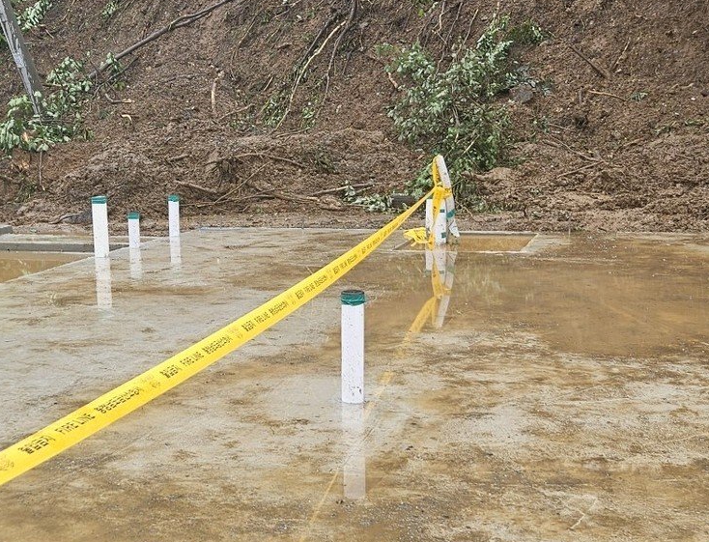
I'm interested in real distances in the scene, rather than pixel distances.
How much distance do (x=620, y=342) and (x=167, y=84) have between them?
16.1 meters

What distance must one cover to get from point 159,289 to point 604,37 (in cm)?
1245

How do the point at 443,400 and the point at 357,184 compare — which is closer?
the point at 443,400

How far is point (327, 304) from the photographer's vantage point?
960cm

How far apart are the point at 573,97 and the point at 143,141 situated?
7.85 metres

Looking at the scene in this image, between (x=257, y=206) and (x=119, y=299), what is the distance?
314 inches

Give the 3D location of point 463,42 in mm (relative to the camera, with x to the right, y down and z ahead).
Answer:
(2061, -4366, 20795)

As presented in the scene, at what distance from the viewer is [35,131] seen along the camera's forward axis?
20742 mm

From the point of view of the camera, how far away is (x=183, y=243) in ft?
46.0

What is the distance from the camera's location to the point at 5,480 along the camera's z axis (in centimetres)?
424

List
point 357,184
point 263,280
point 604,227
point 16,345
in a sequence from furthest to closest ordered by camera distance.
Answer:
point 357,184, point 604,227, point 263,280, point 16,345

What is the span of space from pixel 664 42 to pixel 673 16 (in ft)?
2.20

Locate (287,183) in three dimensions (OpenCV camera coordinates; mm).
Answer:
(-1149, -1491, 18125)

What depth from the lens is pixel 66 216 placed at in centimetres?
1724

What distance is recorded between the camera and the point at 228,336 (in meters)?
6.43

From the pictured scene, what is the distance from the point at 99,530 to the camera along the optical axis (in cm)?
448

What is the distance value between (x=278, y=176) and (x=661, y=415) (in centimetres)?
1271

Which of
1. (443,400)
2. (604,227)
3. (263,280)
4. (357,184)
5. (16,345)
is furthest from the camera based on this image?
(357,184)

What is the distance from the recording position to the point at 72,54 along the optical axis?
24.2 metres

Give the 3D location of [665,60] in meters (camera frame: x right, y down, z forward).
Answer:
(5.45, -3.71, 19.44)

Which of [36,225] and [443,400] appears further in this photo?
[36,225]

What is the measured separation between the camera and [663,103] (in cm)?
1860
